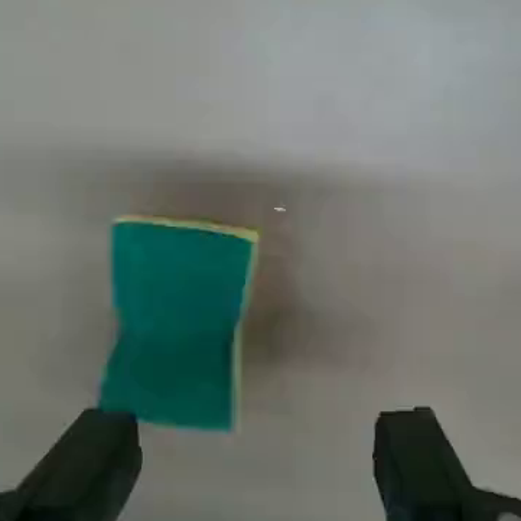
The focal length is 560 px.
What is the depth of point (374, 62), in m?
0.27
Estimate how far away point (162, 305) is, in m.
0.27
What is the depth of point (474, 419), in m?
0.32
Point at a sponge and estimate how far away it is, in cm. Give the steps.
Position in the image: (181, 273)
Edges: (163, 423), (186, 221)
Size in pixels = √((186 − 163)² + (423 − 221)²) = 203 px
True size ≈ 10.2 cm
Distance = focal length × true size / size in pixels = 560 × 10.2 / 203 = 28.1 cm
